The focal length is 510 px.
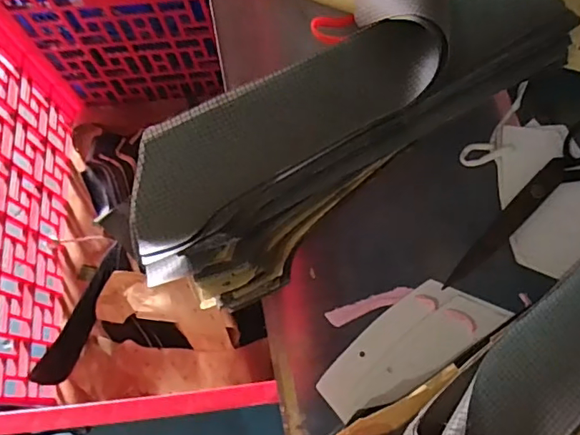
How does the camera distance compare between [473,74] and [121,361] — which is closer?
[473,74]

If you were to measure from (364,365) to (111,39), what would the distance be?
90.4 centimetres

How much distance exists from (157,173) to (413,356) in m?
0.287

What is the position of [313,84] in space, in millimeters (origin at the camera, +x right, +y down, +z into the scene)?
(25, -125, 482)

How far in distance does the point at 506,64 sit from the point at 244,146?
0.896 feet

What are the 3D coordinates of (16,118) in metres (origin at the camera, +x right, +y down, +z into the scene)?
(-0.523, -0.191, 1.057)

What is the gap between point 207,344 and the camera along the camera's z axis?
0.994m

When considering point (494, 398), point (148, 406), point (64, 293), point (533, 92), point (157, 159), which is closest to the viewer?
point (494, 398)

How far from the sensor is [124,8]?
1.031 metres

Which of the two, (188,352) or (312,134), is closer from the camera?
(312,134)

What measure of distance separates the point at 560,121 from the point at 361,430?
411mm

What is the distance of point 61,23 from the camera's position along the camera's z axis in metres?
1.033

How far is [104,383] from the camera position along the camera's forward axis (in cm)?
108.2

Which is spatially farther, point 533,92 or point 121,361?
point 121,361

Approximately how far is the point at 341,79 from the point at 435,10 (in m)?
0.108

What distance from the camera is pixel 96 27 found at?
105.9cm

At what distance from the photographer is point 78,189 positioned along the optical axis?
4.040ft

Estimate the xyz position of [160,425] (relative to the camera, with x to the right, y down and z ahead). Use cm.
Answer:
(-26.1, 43.0, 107.3)

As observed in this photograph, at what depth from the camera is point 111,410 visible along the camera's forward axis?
0.650 meters

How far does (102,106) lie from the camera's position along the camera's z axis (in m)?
1.271

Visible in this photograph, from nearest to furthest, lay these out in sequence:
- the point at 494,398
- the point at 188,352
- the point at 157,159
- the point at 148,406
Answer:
1. the point at 494,398
2. the point at 157,159
3. the point at 148,406
4. the point at 188,352

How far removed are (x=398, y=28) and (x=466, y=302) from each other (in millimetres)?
273

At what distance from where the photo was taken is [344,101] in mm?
482
